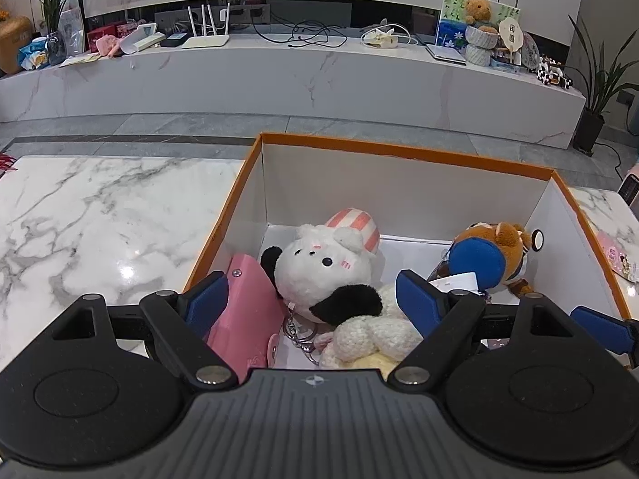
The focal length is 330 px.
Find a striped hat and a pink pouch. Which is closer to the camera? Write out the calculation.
Striped hat: pixel (358, 219), depth ≈ 28.8 cm
Pink pouch: pixel (245, 333), depth ≈ 20.2 cm
Compare the depths: 20.2 < 28.8
Closer to the camera: pink pouch
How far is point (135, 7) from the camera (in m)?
1.516
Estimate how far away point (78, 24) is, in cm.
152.5
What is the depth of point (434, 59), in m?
1.222
